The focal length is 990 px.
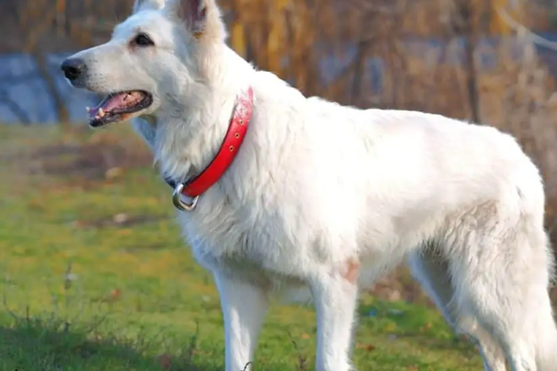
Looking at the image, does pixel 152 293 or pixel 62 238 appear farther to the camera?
pixel 62 238

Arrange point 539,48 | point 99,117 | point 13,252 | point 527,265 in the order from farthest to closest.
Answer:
point 539,48 > point 13,252 > point 527,265 > point 99,117

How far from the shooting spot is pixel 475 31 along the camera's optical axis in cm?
1064

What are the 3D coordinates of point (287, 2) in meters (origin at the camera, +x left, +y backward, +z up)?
(-0.11, -12.39, 2.29)

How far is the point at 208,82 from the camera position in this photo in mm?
4316

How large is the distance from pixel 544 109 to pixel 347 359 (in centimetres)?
570

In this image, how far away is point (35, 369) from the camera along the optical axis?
492cm

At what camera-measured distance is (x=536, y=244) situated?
197 inches

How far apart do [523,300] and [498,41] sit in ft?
21.1

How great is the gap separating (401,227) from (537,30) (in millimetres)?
7442

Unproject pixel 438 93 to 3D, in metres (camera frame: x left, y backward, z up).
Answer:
(-1.76, -10.92, 1.02)

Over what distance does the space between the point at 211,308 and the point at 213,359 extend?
2014 mm

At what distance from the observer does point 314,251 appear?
4312 mm

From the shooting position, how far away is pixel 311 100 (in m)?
4.64

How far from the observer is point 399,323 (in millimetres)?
7472

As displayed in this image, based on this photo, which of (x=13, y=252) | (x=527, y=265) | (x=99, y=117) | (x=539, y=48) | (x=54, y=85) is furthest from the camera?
(x=54, y=85)

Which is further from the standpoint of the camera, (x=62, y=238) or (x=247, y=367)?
(x=62, y=238)

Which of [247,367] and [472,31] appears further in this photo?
[472,31]

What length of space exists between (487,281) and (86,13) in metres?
12.2

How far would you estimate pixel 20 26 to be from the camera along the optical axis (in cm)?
1770

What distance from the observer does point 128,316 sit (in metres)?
6.99

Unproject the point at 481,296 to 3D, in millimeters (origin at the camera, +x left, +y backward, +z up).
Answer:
(-998, -4895, -545)

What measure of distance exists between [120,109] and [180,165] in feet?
1.24
